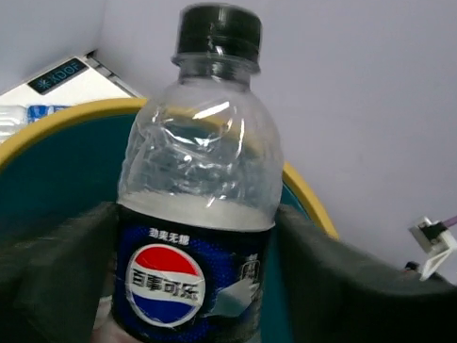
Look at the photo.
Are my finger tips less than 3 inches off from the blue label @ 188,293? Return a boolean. True
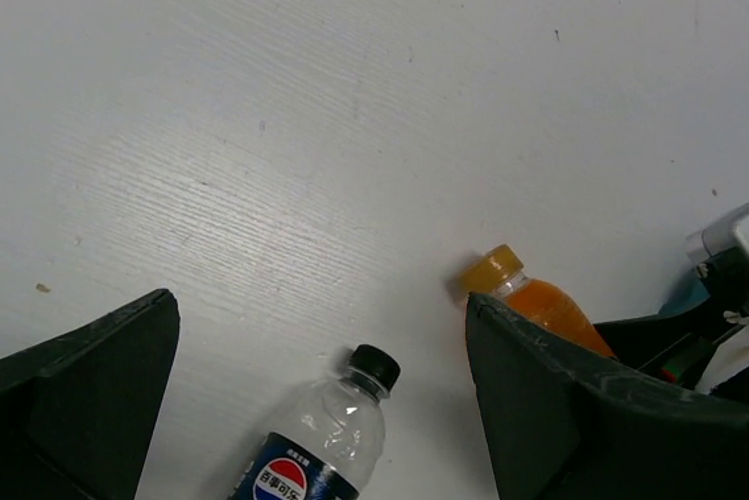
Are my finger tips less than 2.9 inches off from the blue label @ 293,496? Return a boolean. False
